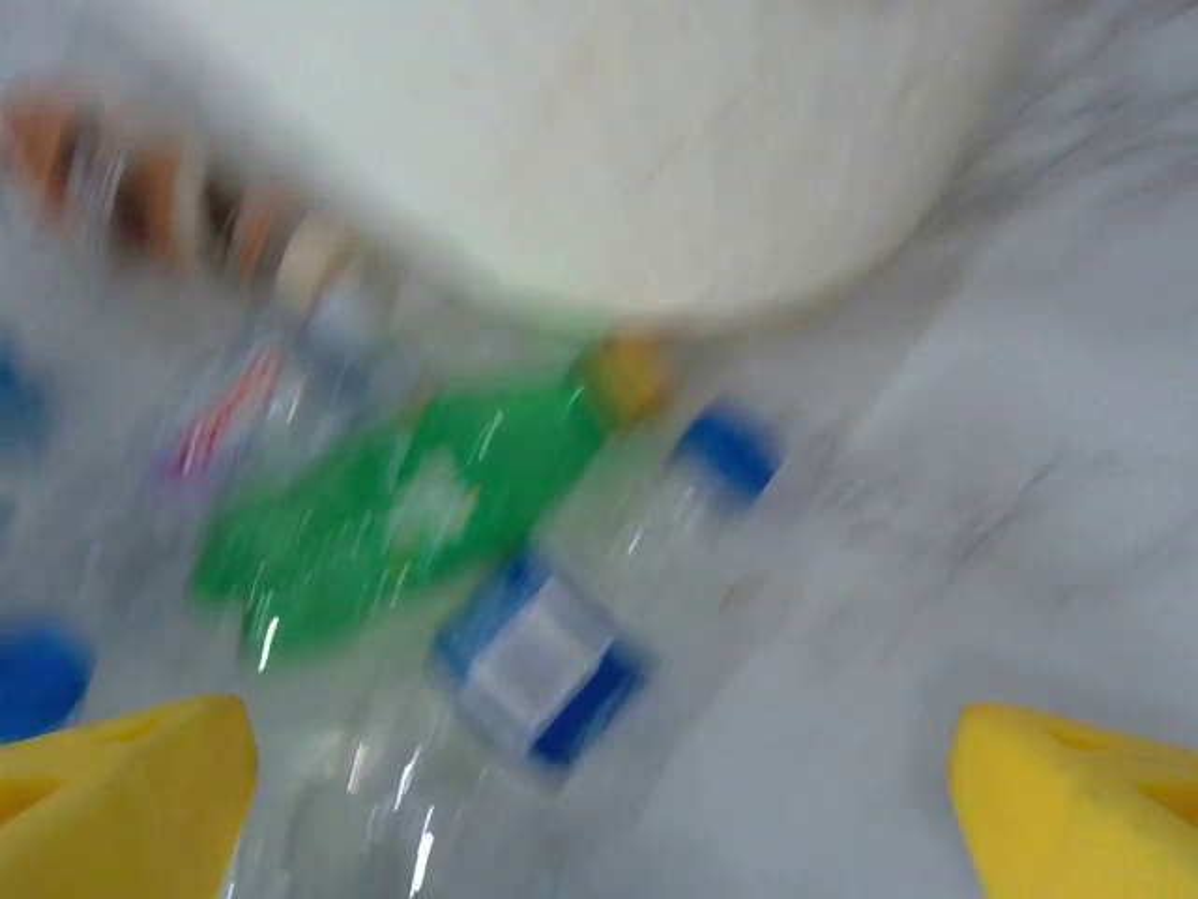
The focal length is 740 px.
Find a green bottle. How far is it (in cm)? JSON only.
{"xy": [442, 487], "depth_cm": 21.5}
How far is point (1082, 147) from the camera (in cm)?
24.7
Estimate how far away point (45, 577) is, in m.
0.317
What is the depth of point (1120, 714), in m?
0.207
